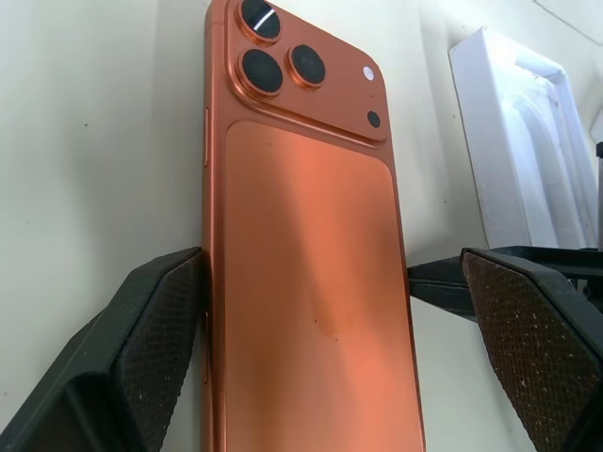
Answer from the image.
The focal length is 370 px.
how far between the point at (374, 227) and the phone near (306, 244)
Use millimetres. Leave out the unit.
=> 30
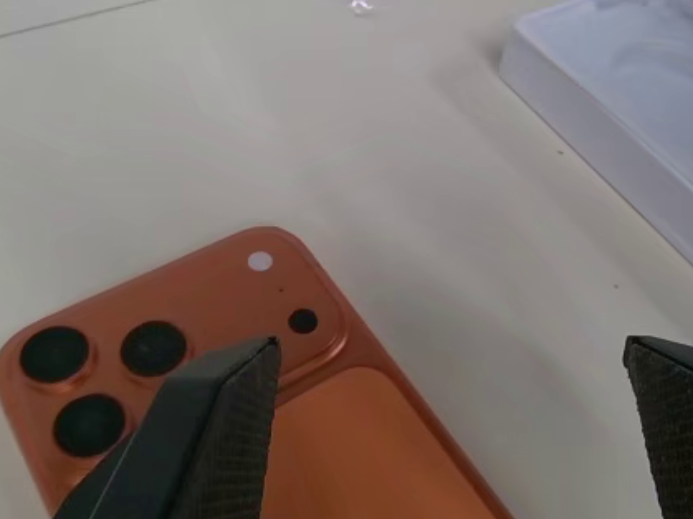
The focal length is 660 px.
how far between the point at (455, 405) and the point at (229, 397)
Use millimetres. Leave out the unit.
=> 93
